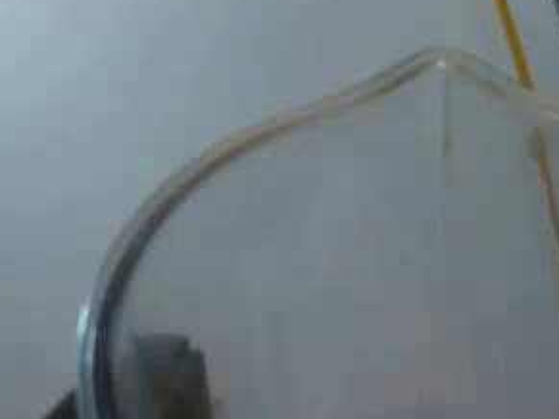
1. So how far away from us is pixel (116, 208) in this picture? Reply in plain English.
It's 112.1 cm away.
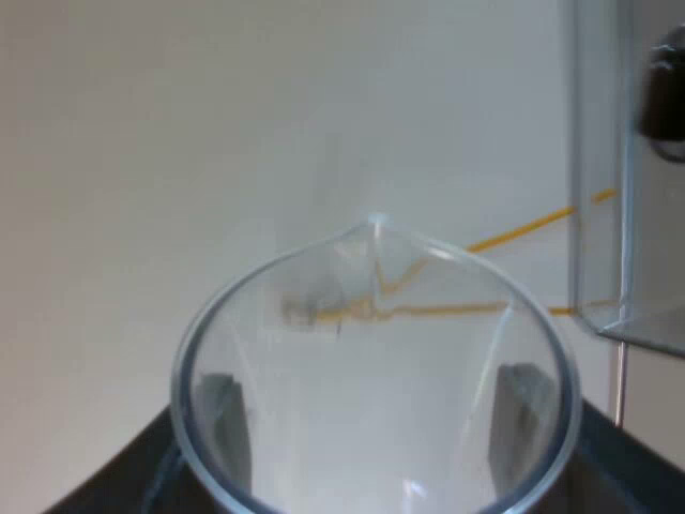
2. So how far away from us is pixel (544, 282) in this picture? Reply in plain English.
It's 94.8 cm away.
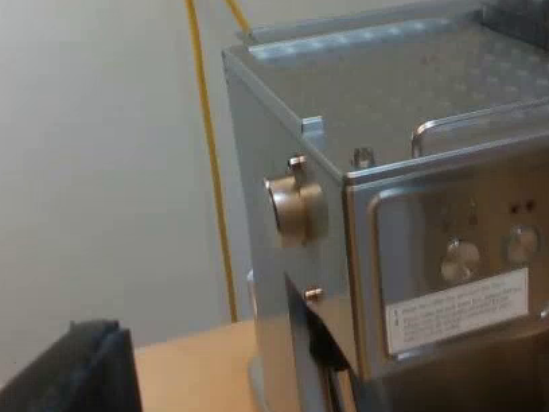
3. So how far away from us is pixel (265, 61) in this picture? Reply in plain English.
It's 48.0 cm away.
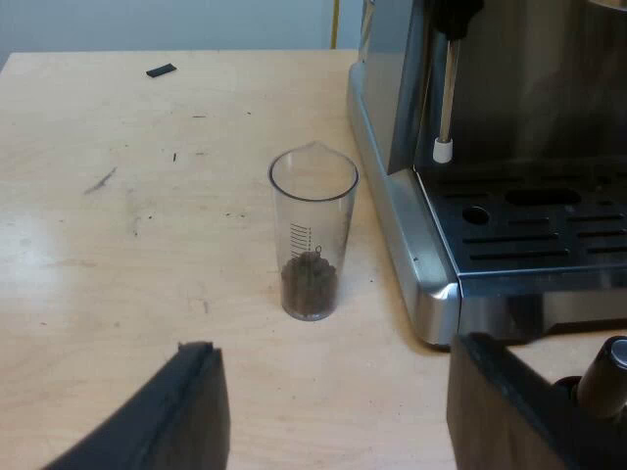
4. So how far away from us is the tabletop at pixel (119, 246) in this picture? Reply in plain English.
It's 45.5 cm away.
